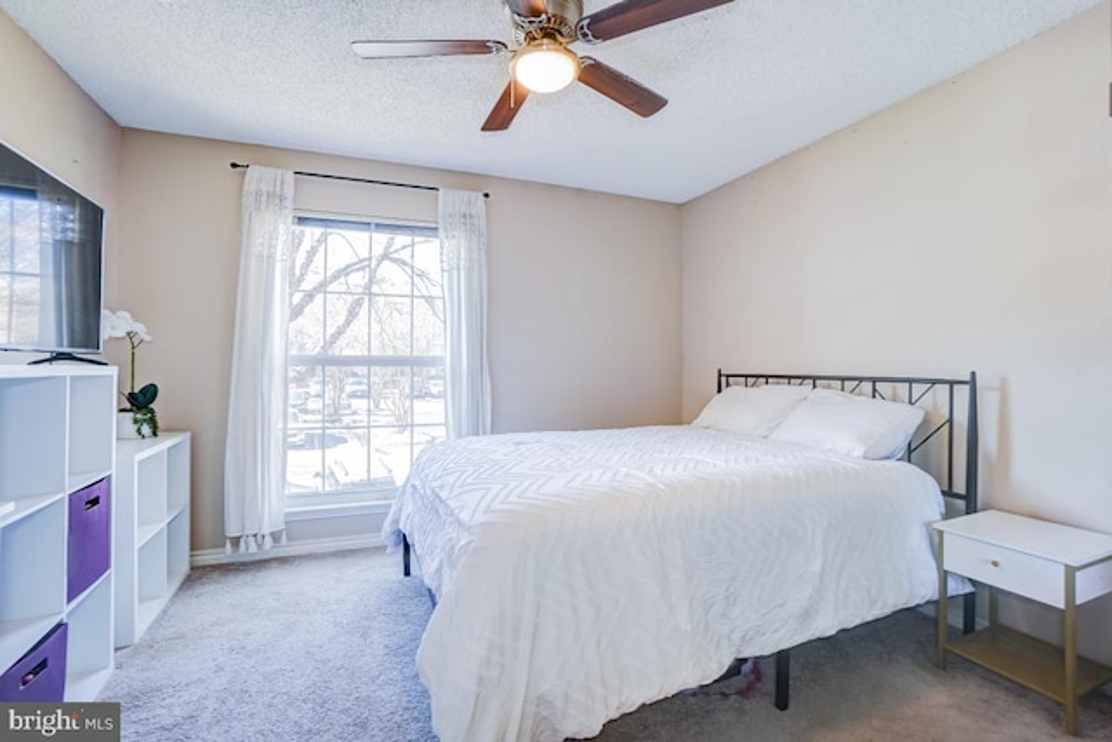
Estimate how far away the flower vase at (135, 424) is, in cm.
259.4
